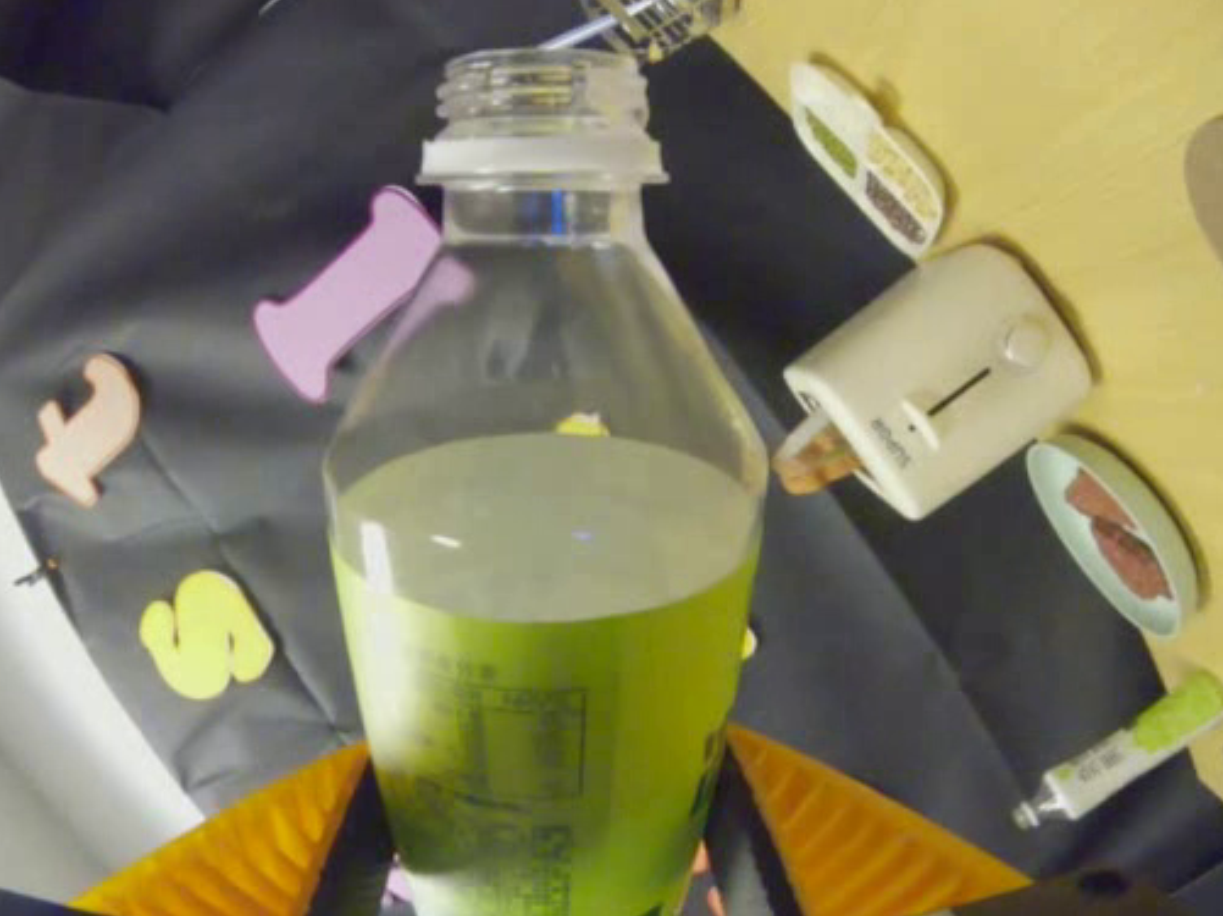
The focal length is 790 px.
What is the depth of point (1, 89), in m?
0.673
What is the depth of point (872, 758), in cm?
73.0
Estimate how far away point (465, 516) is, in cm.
8.5
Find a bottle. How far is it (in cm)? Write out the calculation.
Pixel: (548, 462)
Endpoints: (330, 505), (754, 554)
Apparent span = √((754 − 330)² + (554 − 505)²) = 427 px
Actual span ≈ 5.1 cm
Distance = focal length × actual span / apparent span = 790 × 5.1 / 427 = 9.4 cm
